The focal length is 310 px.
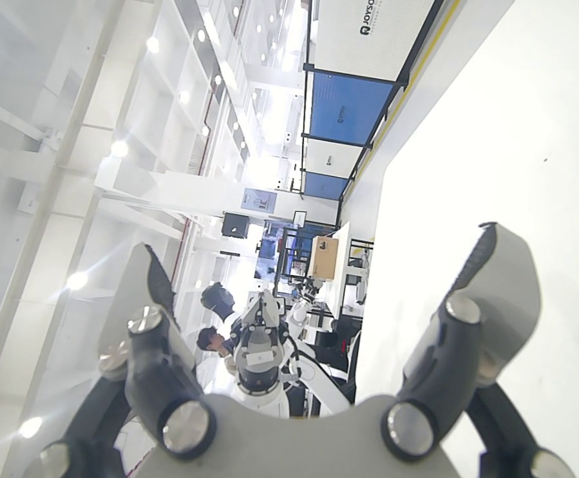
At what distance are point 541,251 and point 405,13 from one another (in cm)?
276.3

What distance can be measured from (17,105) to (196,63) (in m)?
2.890

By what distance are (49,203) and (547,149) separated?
443.8 cm

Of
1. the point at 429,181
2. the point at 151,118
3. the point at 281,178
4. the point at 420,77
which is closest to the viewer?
the point at 429,181

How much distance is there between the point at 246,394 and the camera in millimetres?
458

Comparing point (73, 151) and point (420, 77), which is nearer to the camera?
point (420, 77)

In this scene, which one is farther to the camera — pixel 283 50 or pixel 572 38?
pixel 283 50

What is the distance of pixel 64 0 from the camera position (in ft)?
10.966

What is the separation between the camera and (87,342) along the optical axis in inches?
167.10

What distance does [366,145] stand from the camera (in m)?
3.841

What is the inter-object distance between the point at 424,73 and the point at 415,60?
32.4cm

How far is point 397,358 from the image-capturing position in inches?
19.65

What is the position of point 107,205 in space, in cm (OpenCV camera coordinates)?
(-250.1, -48.7, 419.8)

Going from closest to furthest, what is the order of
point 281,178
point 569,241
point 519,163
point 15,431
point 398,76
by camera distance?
point 569,241 → point 519,163 → point 398,76 → point 15,431 → point 281,178

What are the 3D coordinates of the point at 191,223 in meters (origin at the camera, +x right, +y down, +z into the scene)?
(-1.820, -0.328, 5.751)

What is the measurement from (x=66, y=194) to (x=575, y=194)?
444.8 cm

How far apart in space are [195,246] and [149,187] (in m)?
1.736

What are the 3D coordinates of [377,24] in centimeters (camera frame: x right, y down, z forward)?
(75.9, -180.9, 230.9)

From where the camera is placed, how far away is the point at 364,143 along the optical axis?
384.2 centimetres

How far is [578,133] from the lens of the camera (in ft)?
0.677

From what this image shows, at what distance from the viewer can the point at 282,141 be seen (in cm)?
580.5

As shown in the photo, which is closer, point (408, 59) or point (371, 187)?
point (408, 59)

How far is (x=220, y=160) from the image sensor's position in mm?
5836
